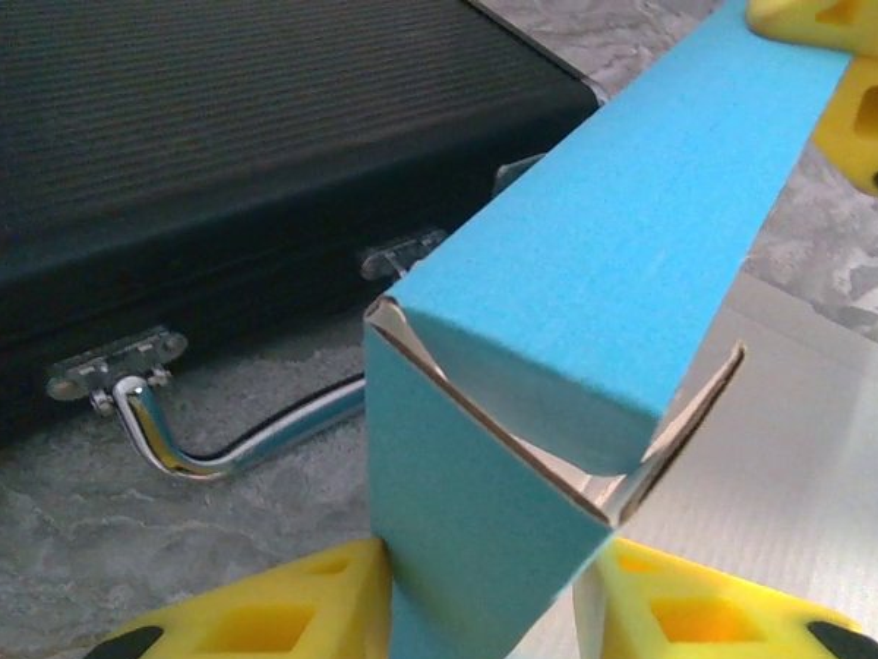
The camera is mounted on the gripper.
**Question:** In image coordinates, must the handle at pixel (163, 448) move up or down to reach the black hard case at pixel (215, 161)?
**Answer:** up

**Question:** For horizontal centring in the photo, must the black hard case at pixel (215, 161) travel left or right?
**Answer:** right

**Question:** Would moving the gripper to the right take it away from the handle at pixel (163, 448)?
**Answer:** yep

